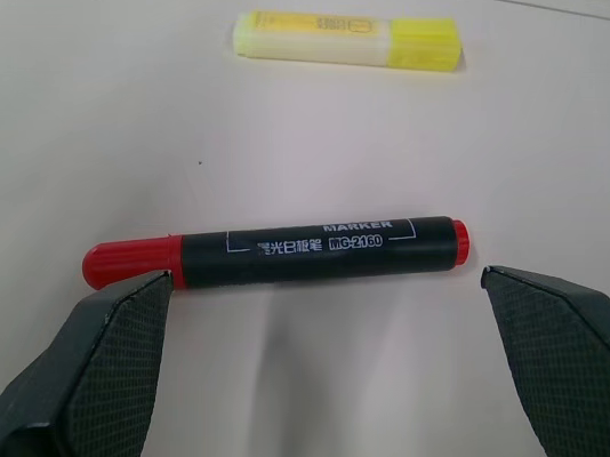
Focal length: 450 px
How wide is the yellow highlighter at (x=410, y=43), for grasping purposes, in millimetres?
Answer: The yellow highlighter at (x=410, y=43): about 20 mm.
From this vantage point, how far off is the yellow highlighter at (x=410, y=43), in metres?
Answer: It's 0.201 m away.
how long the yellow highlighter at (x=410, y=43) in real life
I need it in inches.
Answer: 4.0 in end to end.
